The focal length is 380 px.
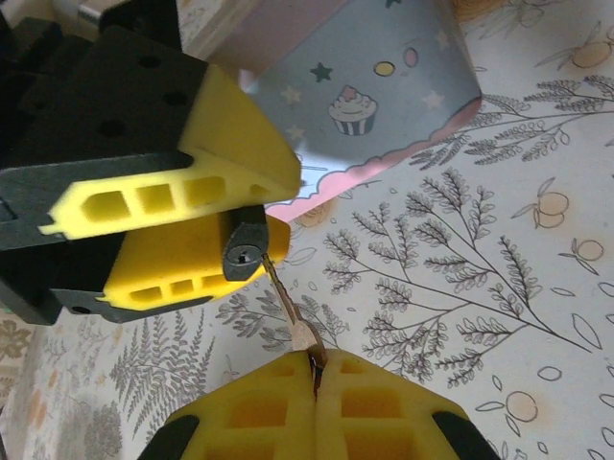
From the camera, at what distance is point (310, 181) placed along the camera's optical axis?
159 mm

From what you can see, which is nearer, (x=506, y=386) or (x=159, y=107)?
(x=159, y=107)

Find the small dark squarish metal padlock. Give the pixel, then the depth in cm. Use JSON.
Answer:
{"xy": [245, 251], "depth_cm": 11.3}

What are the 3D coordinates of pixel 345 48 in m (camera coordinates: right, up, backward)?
(0.011, 0.056, -0.115)

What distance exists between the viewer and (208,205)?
98 mm

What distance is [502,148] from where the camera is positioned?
0.497 feet

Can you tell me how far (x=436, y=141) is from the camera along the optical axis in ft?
0.458

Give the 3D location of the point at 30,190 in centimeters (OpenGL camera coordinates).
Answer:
(-5.8, 0.8, -7.7)

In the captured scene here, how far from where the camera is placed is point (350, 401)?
71mm

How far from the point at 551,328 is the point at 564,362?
0.42 inches

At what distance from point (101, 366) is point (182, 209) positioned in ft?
1.099

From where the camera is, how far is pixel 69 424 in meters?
0.360

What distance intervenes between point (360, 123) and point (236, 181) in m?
0.059

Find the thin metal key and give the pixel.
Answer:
[288,311]

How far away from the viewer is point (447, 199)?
0.161 m

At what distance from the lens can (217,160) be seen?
8.8cm

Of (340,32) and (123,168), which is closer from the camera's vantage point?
(123,168)

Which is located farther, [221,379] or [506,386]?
[221,379]

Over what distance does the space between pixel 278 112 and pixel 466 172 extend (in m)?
0.084
